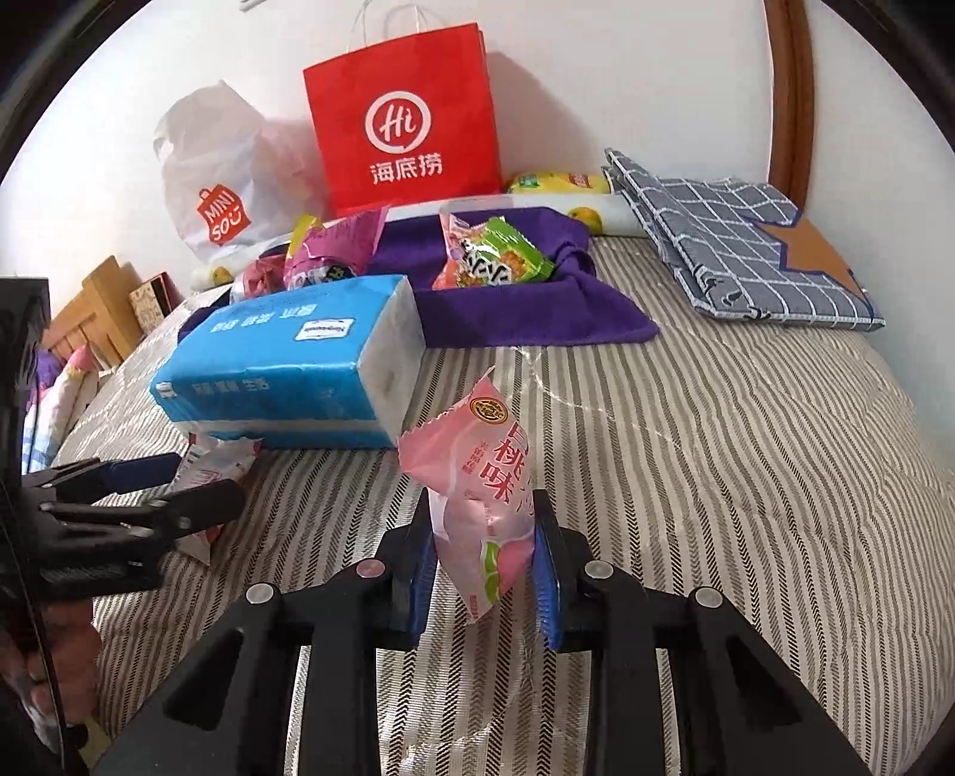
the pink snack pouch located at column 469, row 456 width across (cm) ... 2.9
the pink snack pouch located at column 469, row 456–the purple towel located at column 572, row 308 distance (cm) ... 14.1
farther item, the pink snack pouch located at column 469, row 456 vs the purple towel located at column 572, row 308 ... purple towel
